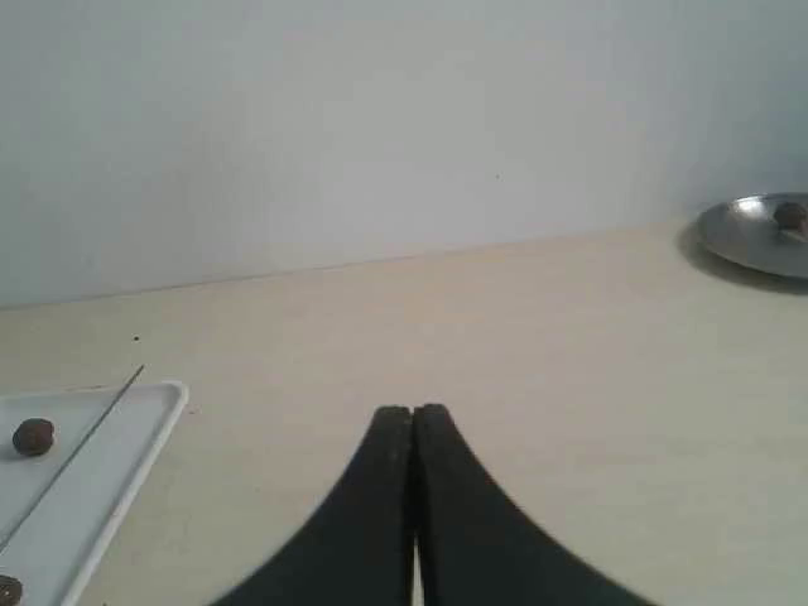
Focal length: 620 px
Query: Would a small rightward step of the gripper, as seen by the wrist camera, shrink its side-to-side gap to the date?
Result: no
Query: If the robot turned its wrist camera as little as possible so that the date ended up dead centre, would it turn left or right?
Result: left
